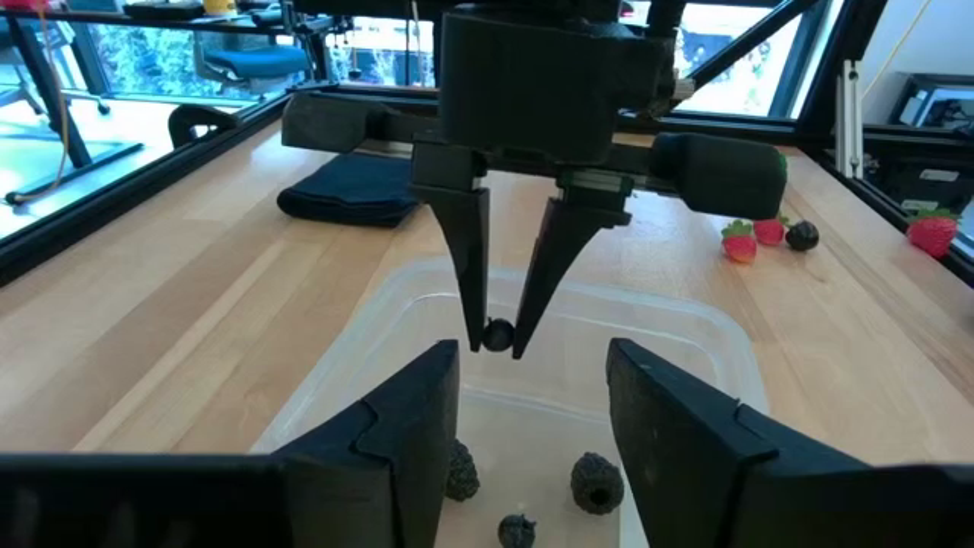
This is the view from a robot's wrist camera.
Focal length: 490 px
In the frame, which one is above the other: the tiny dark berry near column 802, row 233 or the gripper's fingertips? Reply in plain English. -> In the frame, the tiny dark berry near column 802, row 233 is above the gripper's fingertips.
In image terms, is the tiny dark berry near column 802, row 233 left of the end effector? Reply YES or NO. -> NO
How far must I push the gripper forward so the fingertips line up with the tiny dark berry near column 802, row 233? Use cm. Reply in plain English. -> Estimated 33.2 cm.
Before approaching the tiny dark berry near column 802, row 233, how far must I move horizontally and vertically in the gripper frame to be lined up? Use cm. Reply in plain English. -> Move 26.9 cm right and 5.6 cm down.
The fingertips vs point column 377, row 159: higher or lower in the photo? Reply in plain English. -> In the photo, the fingertips appear lower than point column 377, row 159.
